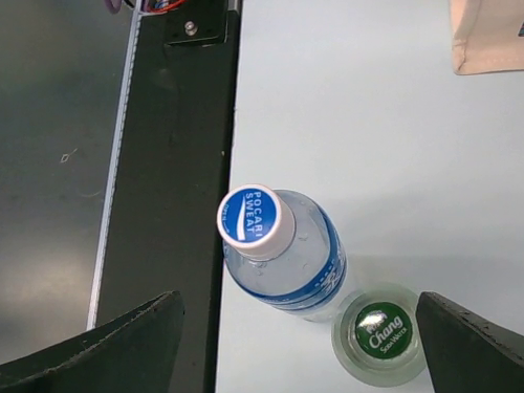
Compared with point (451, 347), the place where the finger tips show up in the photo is higher.
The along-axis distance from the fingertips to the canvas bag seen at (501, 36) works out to 12.0 in.
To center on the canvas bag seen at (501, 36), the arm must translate right.
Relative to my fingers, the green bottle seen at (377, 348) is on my right.
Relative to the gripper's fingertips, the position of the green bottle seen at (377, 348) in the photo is lower.
